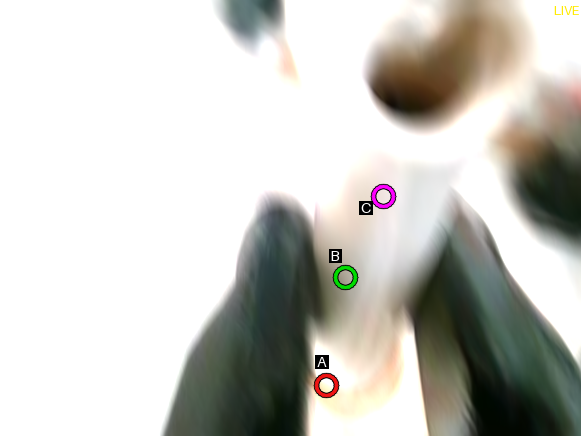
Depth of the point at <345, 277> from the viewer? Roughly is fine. 80 millimetres
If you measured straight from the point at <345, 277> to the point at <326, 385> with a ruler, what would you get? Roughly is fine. 40 millimetres
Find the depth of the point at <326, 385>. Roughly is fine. 109 millimetres
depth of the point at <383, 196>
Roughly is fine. 65 millimetres
